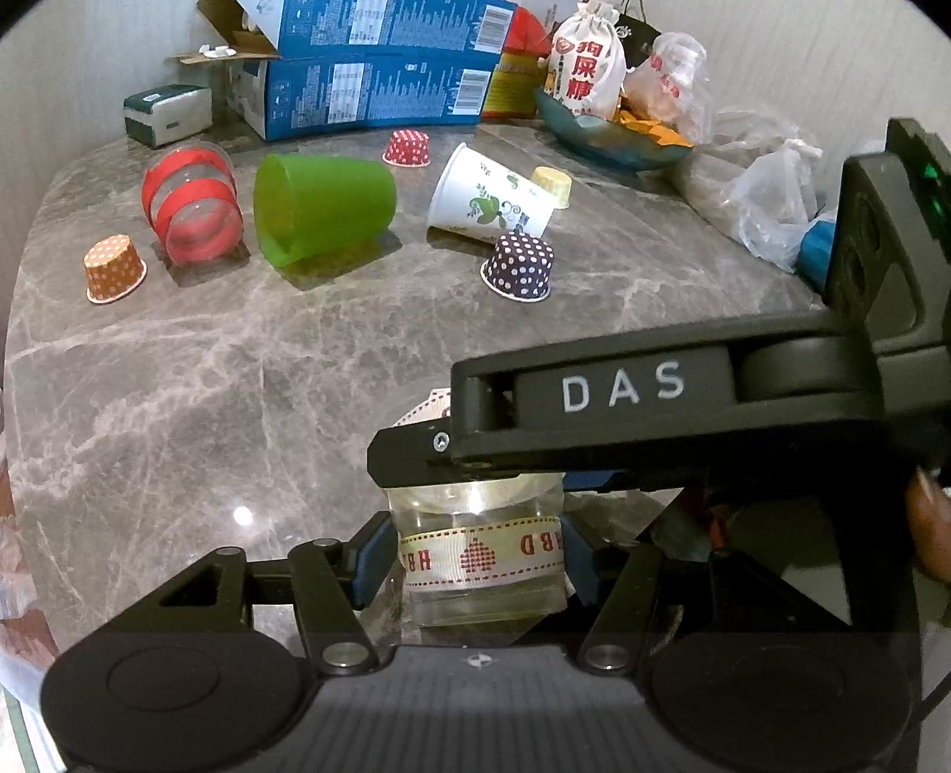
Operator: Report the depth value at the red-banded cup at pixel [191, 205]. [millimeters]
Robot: About 201mm from the camera.
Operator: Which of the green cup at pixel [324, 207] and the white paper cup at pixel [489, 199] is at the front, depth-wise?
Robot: Pretty sure it's the green cup.
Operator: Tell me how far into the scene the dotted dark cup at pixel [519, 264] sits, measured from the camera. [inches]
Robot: 10.5in, roughly.
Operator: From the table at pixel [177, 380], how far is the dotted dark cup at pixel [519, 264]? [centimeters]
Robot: Close to 21.0cm.
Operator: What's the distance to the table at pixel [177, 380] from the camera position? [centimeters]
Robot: 18.9cm.
